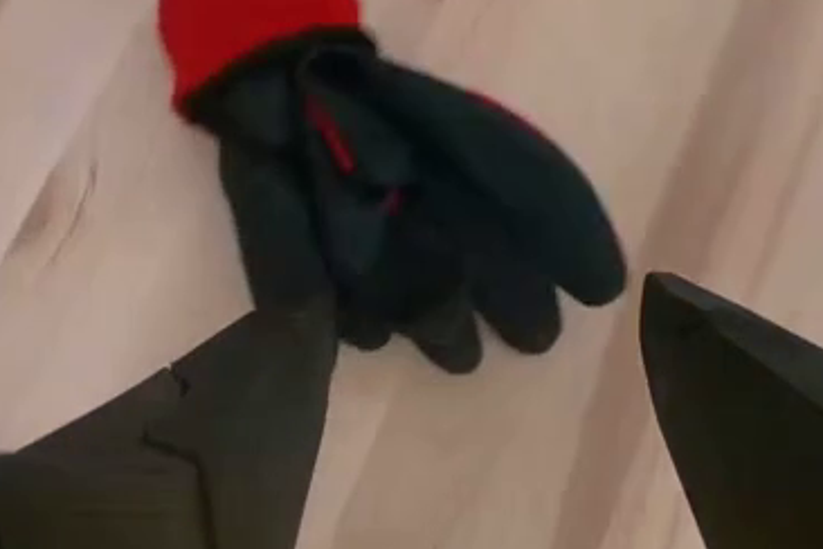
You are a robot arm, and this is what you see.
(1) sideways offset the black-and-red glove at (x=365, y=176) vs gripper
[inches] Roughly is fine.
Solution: left: 1
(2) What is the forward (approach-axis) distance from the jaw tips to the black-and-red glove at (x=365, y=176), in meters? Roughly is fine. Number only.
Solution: 0.11
